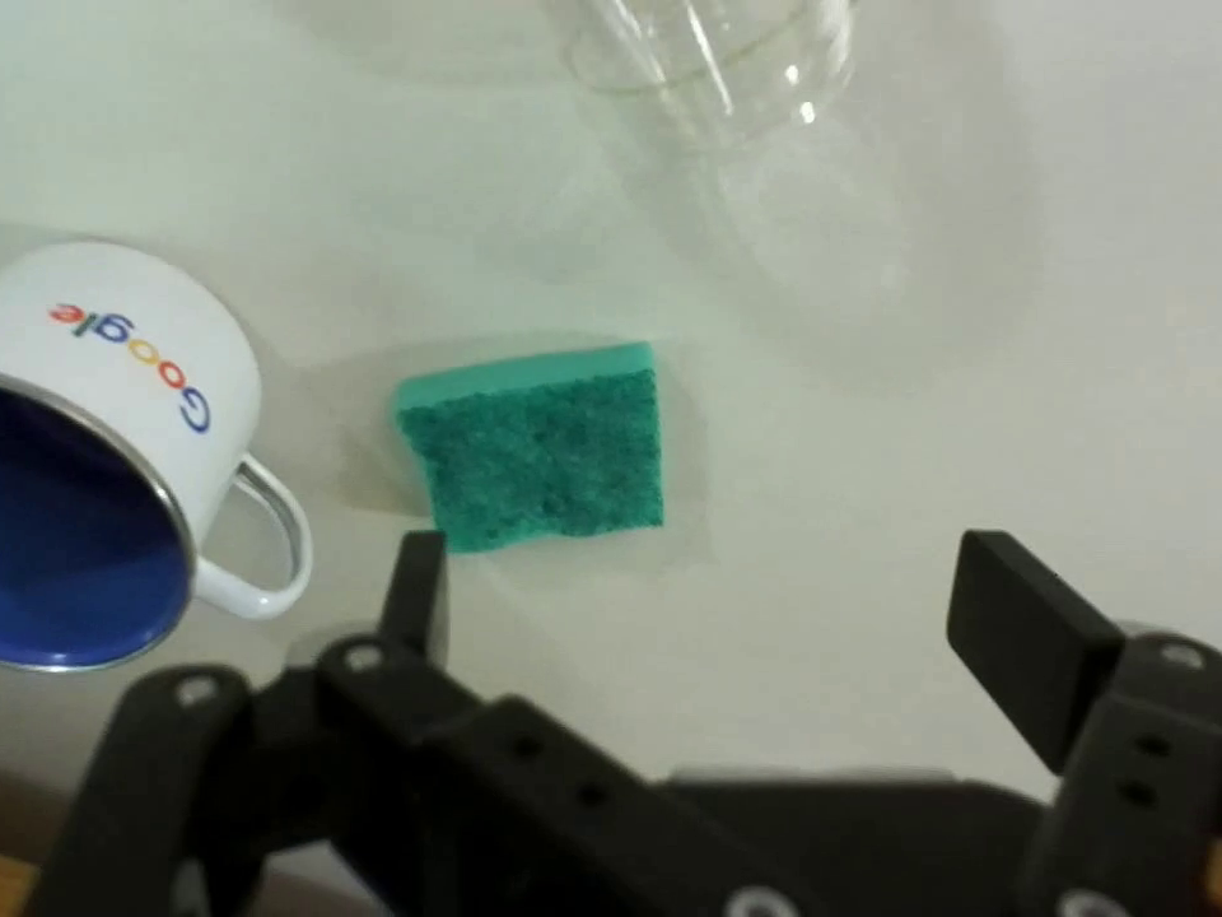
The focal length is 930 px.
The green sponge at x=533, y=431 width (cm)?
7.7 cm
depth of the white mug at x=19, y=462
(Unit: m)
0.302 m
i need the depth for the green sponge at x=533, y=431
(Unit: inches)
11.6 in
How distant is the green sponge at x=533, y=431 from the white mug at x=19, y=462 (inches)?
6.6 in
